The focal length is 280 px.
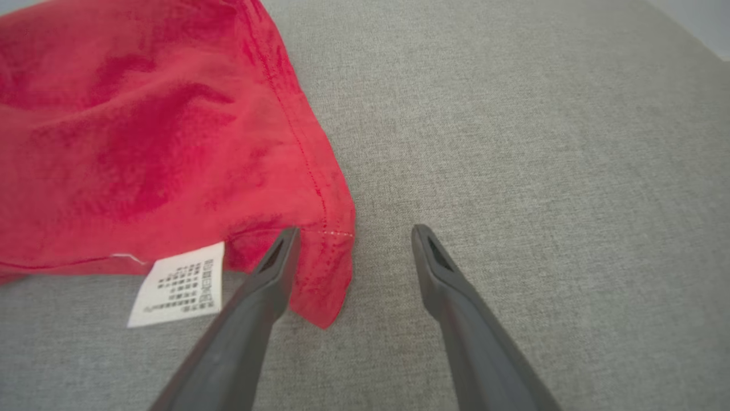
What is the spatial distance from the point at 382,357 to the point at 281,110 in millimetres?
136

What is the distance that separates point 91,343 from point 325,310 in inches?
4.23

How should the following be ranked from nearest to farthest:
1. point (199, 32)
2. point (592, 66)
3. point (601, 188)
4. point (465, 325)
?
point (465, 325) → point (601, 188) → point (199, 32) → point (592, 66)

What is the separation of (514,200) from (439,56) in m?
0.116

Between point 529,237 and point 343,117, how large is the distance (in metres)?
0.118

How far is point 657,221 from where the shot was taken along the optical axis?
0.131 meters

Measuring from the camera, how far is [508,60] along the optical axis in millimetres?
185

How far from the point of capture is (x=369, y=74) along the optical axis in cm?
18.2

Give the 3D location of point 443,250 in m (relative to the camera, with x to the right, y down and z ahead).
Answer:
(0.027, 0.008, 0.096)

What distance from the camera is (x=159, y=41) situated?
5.81 inches

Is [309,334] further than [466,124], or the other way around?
[466,124]

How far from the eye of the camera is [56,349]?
0.120 metres

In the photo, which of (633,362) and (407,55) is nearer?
(633,362)

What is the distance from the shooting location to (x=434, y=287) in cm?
8.5

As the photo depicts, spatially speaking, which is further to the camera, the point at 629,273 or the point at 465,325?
the point at 629,273

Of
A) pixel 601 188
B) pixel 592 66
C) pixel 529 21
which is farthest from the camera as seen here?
pixel 529 21

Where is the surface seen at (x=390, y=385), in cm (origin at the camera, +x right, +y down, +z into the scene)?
(1.0, 6.2, 11.1)

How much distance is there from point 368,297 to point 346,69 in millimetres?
150

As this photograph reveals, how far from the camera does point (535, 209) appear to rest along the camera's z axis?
0.446 ft

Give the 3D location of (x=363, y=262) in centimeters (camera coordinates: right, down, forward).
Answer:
(-0.1, 1.6, 12.8)

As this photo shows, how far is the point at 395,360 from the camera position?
113 mm

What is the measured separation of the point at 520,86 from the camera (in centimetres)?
17.2

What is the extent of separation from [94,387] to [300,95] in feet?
0.573
